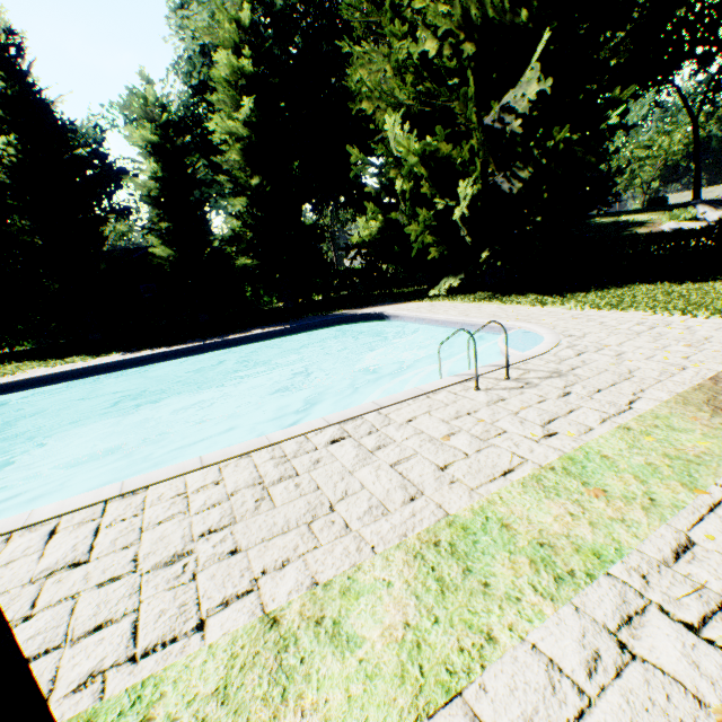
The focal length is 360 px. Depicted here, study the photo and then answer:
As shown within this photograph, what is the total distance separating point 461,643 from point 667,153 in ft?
325

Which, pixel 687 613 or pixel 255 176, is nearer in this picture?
pixel 687 613

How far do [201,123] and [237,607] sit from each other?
32.3 meters

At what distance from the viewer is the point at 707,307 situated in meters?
8.75

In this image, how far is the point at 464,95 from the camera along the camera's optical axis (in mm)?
12992

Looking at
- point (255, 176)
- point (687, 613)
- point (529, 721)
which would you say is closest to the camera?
point (529, 721)

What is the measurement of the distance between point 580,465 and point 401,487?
1738 millimetres

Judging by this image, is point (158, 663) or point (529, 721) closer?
point (529, 721)

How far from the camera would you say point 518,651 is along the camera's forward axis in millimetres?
1949

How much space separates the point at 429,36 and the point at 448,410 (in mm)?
16660

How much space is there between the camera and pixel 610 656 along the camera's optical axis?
1.87 meters

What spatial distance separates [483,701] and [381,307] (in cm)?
1613

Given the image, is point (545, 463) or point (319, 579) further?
point (545, 463)

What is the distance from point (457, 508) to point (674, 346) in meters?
6.00

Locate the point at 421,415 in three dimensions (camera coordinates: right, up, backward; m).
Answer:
(0.83, -0.76, -4.99)

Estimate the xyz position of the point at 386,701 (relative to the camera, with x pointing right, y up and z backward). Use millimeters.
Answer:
(127, -1707, -1812)

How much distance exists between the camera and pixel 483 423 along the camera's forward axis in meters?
4.53

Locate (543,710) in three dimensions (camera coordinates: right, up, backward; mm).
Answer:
(854, -1637, -1692)

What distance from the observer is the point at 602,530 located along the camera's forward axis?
2674 millimetres

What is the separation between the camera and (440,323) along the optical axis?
41.4ft

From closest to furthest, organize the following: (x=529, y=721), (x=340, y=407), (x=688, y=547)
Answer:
(x=529, y=721) → (x=688, y=547) → (x=340, y=407)

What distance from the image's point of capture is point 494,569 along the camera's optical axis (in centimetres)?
247

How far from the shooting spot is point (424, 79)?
1622 cm
